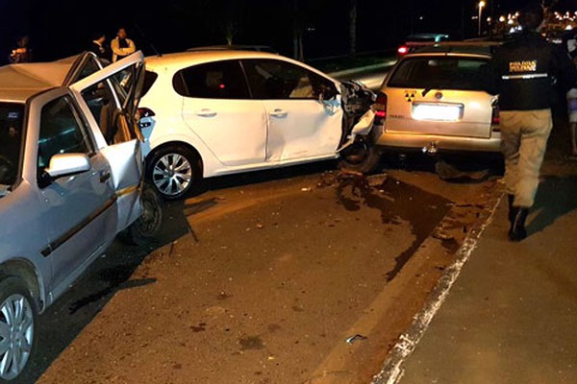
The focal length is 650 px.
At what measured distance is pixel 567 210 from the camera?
20.4 feet

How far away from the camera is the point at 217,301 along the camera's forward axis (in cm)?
473

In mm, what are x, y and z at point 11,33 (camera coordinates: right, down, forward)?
(-9117, -5230, 21328)

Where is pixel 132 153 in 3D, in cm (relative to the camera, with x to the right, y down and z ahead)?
(-127, -32, 525)

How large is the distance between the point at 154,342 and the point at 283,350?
0.83m

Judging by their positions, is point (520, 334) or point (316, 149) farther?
point (316, 149)

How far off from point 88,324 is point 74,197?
2.90 ft

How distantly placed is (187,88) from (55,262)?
11.4 ft

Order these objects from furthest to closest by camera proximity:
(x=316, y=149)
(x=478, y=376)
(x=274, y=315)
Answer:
(x=316, y=149), (x=274, y=315), (x=478, y=376)

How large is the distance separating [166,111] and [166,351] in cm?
343

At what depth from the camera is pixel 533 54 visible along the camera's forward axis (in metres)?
5.15

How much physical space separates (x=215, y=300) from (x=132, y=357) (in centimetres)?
91

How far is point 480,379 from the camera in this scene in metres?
3.49

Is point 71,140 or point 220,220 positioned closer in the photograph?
point 71,140

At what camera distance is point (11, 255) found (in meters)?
3.43

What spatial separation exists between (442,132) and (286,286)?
3272 mm

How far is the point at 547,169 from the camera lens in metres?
7.83

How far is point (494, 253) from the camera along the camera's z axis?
5207 millimetres

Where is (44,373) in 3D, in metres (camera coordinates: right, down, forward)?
(-1.42, 1.07, 3.79)

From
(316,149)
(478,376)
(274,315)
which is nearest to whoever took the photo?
(478,376)

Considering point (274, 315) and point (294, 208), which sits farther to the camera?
point (294, 208)

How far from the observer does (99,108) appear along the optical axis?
5301 mm

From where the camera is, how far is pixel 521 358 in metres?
3.68
